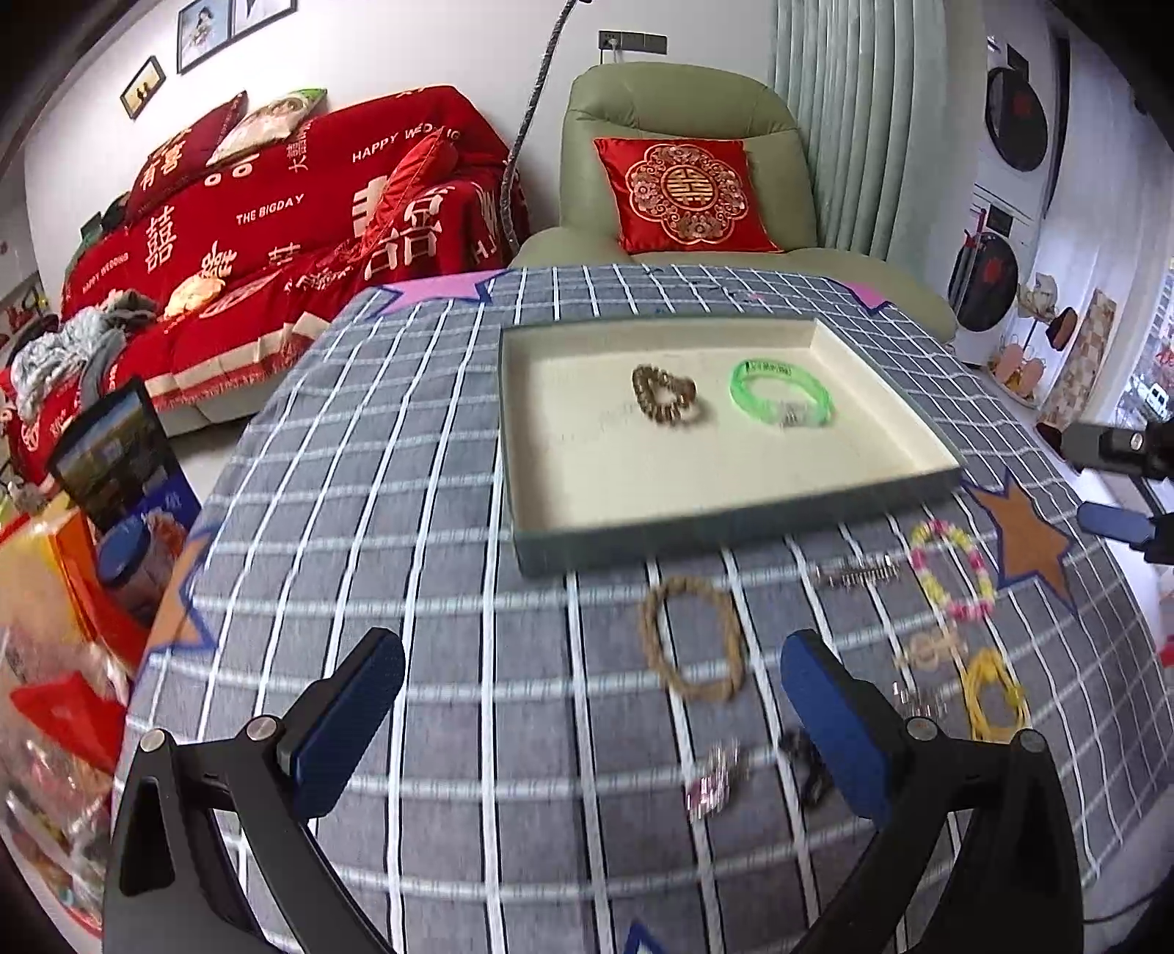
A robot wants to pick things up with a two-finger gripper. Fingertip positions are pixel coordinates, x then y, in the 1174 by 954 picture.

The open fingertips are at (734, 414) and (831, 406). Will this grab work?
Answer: Yes

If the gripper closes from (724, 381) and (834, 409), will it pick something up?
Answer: Yes

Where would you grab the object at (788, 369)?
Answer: [[725, 381], [836, 418]]

